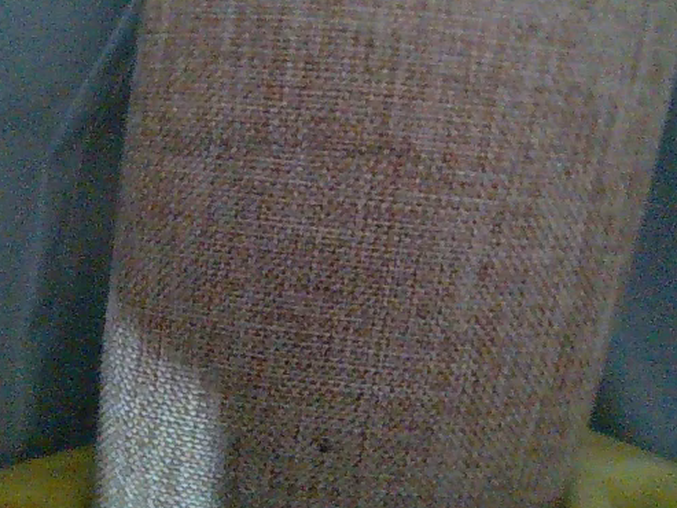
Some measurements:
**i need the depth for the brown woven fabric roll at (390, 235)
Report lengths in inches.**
The brown woven fabric roll at (390, 235) sits about 2.4 inches away.

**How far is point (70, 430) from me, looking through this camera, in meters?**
Roughly 0.084 meters from the viewpoint.

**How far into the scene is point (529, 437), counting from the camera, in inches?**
2.6 inches, roughly.

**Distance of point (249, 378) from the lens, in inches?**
2.4 inches, roughly.

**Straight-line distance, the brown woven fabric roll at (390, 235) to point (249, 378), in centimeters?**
Estimated: 2.3 centimeters.

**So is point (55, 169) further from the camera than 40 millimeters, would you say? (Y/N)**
Y

